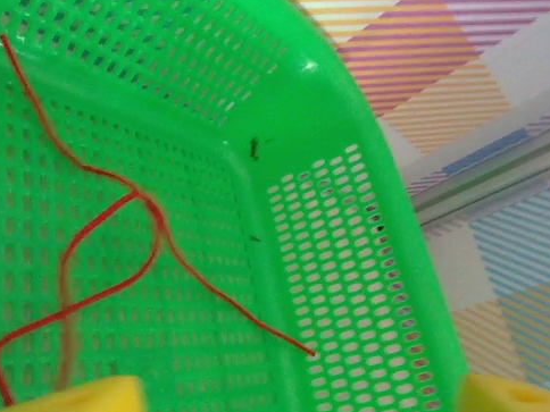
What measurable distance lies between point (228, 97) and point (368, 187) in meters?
0.11

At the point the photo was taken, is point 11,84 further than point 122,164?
No

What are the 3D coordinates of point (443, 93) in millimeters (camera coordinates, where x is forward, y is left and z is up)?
(364, -139, 92)

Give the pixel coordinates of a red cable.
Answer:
(109,209)

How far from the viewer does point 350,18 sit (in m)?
0.29

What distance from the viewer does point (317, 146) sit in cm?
30.7

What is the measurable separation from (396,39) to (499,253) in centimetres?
26.6

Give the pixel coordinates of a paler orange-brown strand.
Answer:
[66,331]

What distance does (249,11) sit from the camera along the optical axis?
0.24m

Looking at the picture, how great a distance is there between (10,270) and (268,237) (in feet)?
0.53

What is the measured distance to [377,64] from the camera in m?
0.33

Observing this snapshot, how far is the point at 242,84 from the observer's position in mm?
288

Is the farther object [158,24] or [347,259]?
[347,259]

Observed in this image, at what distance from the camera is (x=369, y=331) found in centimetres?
25.1

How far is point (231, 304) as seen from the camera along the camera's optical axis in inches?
10.03

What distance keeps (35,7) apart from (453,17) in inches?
9.77

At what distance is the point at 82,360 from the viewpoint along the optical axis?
0.591ft

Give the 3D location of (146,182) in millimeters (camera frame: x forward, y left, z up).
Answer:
(249, 70, 13)

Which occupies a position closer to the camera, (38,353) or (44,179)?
(38,353)
